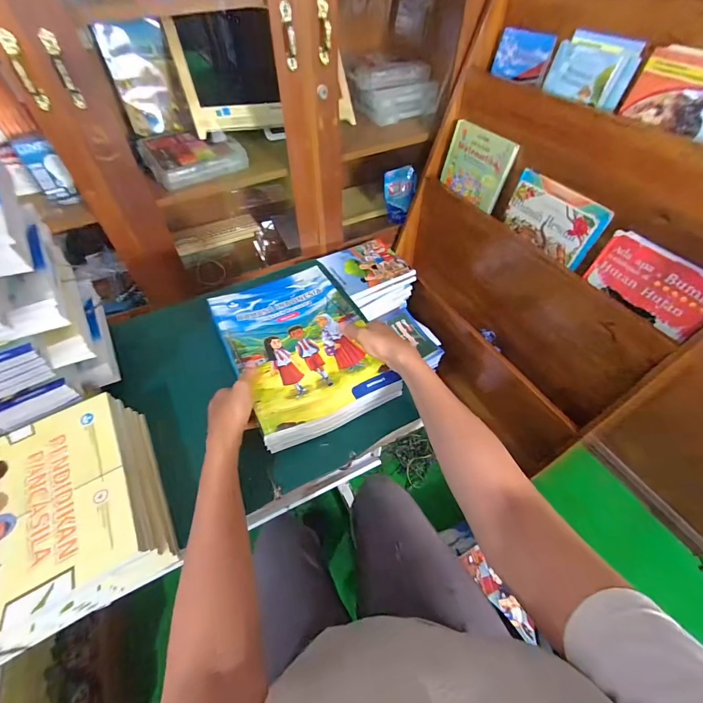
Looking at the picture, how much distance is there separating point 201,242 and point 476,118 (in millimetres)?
963

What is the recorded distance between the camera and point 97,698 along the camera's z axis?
0.725 meters

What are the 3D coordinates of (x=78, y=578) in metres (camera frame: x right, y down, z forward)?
(-0.258, 0.215, 0.328)

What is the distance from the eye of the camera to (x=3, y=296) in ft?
1.190

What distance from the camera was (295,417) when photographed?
0.453 meters

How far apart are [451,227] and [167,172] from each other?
80.7 cm

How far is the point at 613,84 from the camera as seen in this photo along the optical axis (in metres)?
0.707

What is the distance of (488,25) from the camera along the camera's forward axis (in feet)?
2.836

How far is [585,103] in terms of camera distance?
73.1 cm

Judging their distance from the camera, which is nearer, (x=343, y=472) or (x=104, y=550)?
(x=104, y=550)

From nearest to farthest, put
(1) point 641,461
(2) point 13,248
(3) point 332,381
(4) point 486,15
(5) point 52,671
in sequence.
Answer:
(2) point 13,248, (3) point 332,381, (5) point 52,671, (4) point 486,15, (1) point 641,461

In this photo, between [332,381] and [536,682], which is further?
[332,381]

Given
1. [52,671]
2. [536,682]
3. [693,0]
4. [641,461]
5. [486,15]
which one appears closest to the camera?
[536,682]

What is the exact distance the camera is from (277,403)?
463mm

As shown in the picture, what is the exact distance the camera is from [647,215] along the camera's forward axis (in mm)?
747

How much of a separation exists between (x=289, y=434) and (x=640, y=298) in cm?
73.7

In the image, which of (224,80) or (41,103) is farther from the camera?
(224,80)

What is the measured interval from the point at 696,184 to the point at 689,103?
132mm

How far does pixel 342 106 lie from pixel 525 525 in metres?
1.169

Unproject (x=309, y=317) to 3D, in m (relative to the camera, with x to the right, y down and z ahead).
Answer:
(-0.070, -0.055, 0.576)

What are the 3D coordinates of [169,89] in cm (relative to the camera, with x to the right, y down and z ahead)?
(-50.0, -71.4, 95.5)

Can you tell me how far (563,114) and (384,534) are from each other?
0.936m

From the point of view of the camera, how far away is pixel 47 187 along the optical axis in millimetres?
782
